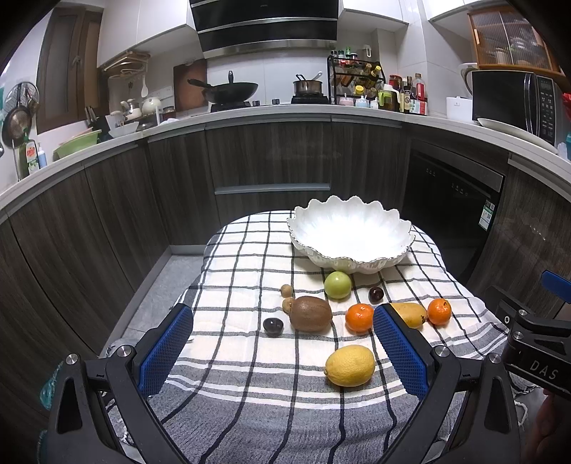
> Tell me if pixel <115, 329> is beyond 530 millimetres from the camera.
yep
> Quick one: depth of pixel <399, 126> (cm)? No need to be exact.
around 84 centimetres
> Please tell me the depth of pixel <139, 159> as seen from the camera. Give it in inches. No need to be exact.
around 36 inches
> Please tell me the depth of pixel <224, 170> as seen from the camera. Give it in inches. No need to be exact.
around 40 inches
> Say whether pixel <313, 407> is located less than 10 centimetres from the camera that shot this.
nope
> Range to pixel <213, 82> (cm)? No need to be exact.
around 118 centimetres
